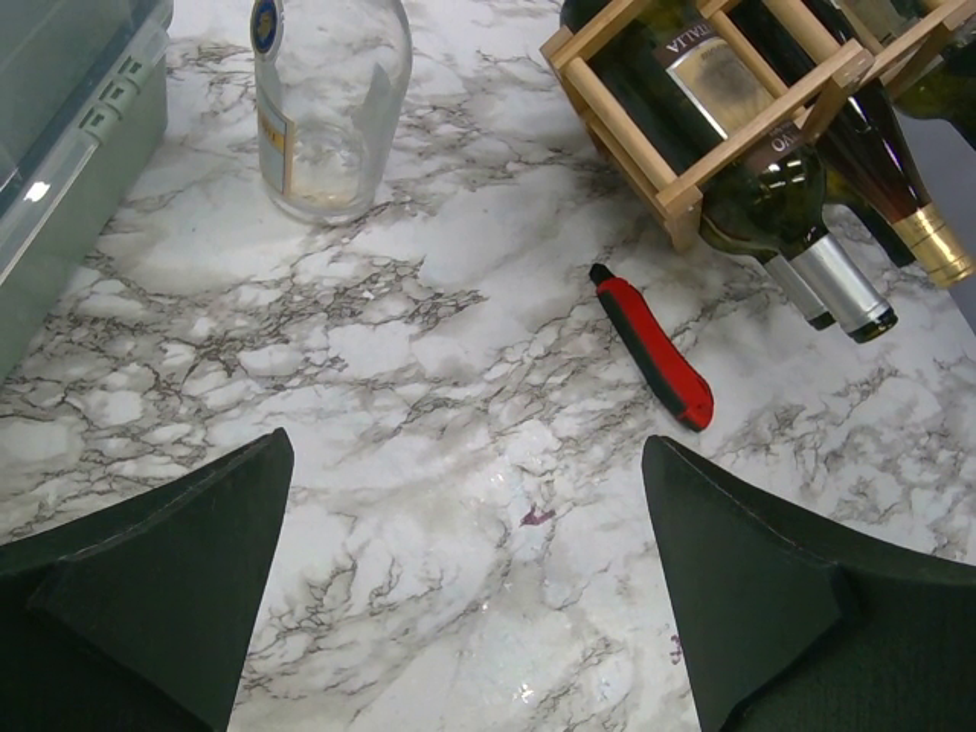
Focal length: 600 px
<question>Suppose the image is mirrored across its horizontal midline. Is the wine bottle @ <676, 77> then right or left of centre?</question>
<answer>Right.</answer>
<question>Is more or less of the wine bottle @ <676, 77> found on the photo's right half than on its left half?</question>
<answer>More.</answer>
